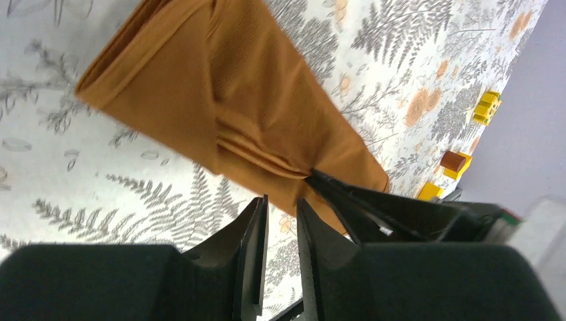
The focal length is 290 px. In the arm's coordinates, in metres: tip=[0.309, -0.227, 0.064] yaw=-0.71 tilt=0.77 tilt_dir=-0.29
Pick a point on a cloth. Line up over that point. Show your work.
Cloth: at (199, 76)
Going straight down, the gripper lands at: (228, 160)
Offset right in the image ≈ -0.011 m
Offset up in the image ≈ 0.055 m
Image right, in the arm's axes = (cos(yaw), sin(yaw)) = (cos(-0.71), sin(-0.71)) = (0.758, -0.652)
Image up, in the arm's axes = (-sin(yaw), cos(yaw)) = (0.652, 0.758)
Move = offset right × image right + offset up × image up = -0.011 × (0.758, -0.652) + 0.055 × (0.652, 0.758) = (0.028, 0.049) m
Goal = tip + move = (0.309, -0.227) + (0.028, 0.049) = (0.337, -0.178) m
Distance to move = √(0.028² + 0.049²) = 0.056 m
Already lined up (within 0.02 m)? 0.056 ≥ 0.02, so no
